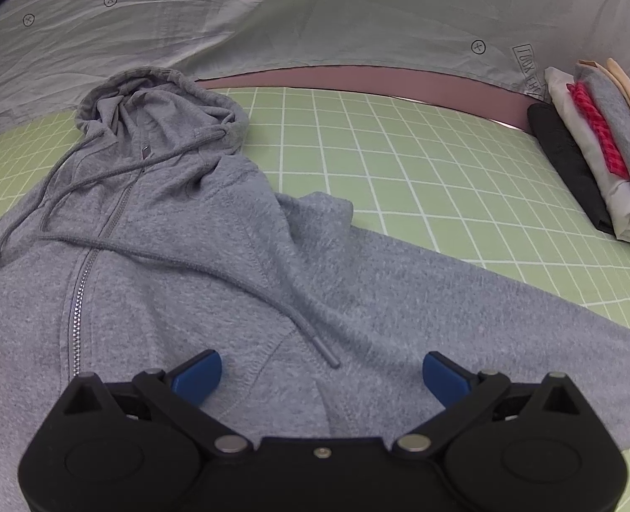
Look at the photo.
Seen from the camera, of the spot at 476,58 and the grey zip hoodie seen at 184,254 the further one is the spot at 476,58.
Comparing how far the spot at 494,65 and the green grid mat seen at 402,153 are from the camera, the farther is the spot at 494,65.
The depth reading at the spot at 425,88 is 16 in.
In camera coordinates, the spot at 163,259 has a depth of 7 in.
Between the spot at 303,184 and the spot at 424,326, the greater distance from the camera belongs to the spot at 303,184.
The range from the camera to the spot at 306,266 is 7 in.
